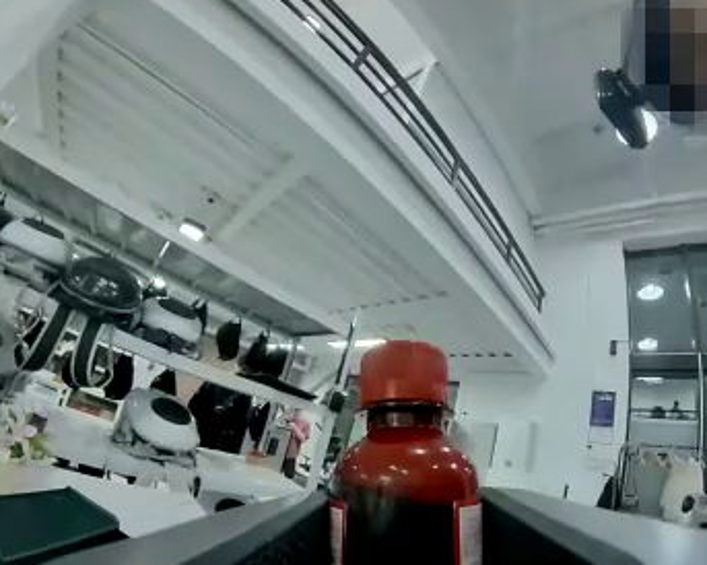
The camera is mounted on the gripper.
Could you work out the distance between the red screw cap at [405, 374] and the point at [174, 231]? Answer in a sentence.
Answer: The straight-line distance between the red screw cap at [405, 374] and the point at [174, 231] is 4.2 feet.
Along the viewing direction, how far away is the point at [635, 341]? Answer in a sentence.
Answer: From the lens, the point at [635, 341] is about 9.9 feet away.
Judging from the image, how far is the point at [635, 341] from the point at [433, 260]? Answer in a sentence.
Answer: The point at [433, 260] lies at a distance from the point at [635, 341] of about 10.8 feet.
Q: distance between the point at [209, 213] and the point at [271, 411]? Answer in a sentence.
Answer: Going straight from the point at [209, 213] to the point at [271, 411] covers 6.6 feet.
Give me the depth of the red screw cap at [405, 374]. Answer in a sentence.
Answer: The red screw cap at [405, 374] lies at roughly 0.3 feet from the camera.
Who's farther from the camera here, the point at [174, 231] or the point at [545, 300]? Answer in a sentence.
Answer: Of the two, the point at [174, 231] and the point at [545, 300], the farther is the point at [545, 300].
